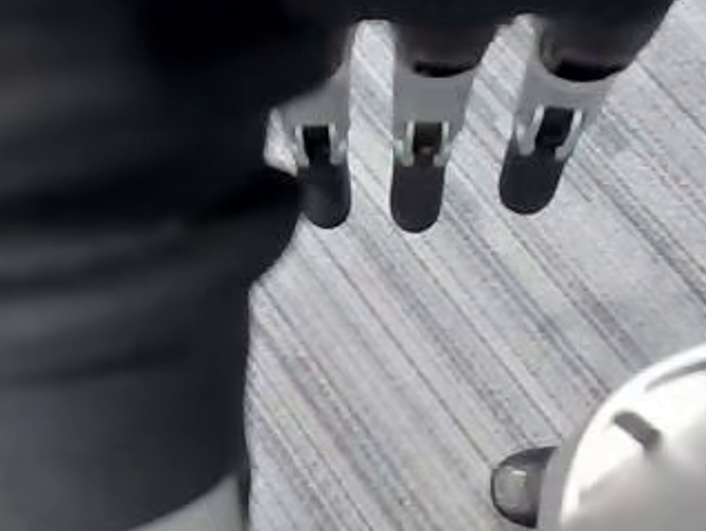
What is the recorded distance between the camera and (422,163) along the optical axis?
17.5 centimetres

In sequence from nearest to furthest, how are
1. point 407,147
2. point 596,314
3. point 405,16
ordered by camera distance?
point 405,16
point 407,147
point 596,314

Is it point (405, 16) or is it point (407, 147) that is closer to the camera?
point (405, 16)

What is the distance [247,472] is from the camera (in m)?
0.080

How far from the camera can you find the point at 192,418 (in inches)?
2.65

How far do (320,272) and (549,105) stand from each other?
512 millimetres

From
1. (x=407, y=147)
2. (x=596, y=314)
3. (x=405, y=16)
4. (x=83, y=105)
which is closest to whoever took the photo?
(x=83, y=105)

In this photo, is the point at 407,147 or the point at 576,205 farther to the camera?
the point at 576,205

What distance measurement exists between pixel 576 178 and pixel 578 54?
0.514m

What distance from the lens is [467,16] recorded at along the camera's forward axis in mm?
76

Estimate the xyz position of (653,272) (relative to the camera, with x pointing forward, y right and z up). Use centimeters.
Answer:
(56.9, 26.1, -0.5)

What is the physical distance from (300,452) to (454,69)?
0.513 metres

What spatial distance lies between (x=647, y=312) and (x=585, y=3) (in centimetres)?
53.6

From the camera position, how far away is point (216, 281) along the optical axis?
0.057m

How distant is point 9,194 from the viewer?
0.048m

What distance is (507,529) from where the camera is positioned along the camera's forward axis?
538mm

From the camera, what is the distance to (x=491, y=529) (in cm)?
54.1

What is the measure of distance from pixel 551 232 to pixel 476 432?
19.3 cm

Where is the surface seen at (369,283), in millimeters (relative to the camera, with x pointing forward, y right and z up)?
(634, 16, -17)

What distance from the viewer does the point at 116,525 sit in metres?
0.065

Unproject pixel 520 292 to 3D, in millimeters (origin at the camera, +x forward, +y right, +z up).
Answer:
(593, 150, -24)

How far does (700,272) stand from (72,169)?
0.601 metres

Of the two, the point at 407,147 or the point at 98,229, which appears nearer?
the point at 98,229
